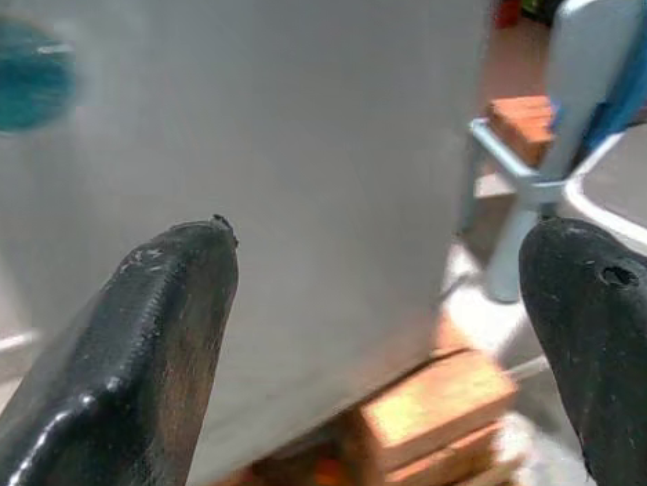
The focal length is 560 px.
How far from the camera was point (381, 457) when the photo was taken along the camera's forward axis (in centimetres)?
77.3

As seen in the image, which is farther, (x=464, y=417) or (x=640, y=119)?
(x=640, y=119)

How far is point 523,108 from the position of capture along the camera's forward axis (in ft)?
3.690

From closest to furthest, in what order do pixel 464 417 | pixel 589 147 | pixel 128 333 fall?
pixel 128 333 → pixel 464 417 → pixel 589 147

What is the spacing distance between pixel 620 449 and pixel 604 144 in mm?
963

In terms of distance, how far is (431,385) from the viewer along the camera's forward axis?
0.811 m

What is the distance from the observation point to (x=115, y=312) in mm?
68

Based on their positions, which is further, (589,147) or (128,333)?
(589,147)

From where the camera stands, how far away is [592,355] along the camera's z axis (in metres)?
0.078

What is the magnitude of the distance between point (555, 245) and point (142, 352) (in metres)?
0.067

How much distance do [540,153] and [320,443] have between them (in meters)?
0.661

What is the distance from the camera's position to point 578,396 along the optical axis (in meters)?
0.082

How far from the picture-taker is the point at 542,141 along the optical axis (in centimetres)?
102.6

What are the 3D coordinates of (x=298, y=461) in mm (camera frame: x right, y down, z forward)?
(-39, 351, 913)

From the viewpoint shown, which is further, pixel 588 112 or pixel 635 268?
pixel 588 112

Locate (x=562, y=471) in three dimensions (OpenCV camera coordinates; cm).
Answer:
(39.3, 37.6, 91.5)

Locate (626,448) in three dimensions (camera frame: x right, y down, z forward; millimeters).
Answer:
(38, 26, 70)

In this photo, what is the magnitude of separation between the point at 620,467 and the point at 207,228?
0.230 ft

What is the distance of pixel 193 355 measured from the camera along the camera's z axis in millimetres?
81

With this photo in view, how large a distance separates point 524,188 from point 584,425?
1064 mm

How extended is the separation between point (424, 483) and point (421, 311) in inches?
10.60

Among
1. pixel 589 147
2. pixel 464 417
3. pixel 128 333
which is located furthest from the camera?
pixel 589 147

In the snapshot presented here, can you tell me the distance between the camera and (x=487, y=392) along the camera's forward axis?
80.3 centimetres
